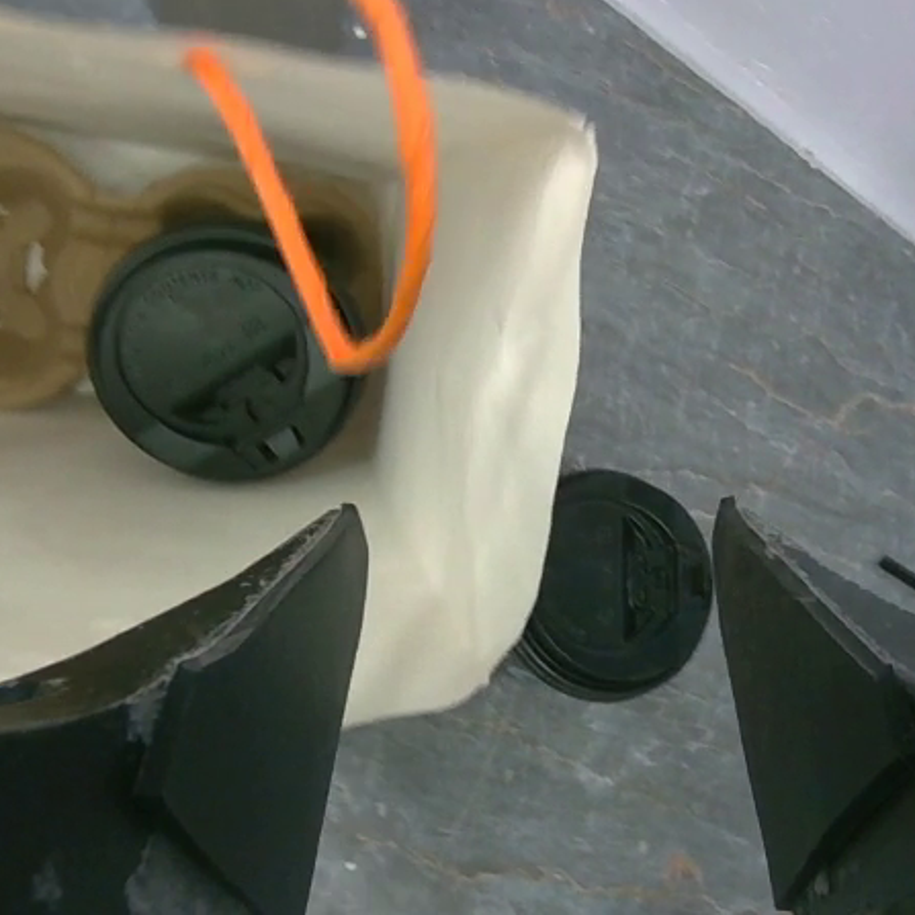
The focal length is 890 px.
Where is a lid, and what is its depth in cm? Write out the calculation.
Pixel: (627, 586)
Edge pixels: (597, 701), (650, 484)
Size in pixels = √((650 − 597)² + (701 − 484)²) = 223 px
Physical size ≈ 8.5 cm
Distance = focal length × physical size ÷ size in pixels = 890 × 8.5 ÷ 223 = 33.9 cm
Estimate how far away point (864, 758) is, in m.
0.081
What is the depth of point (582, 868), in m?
0.394
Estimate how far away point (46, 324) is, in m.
0.341
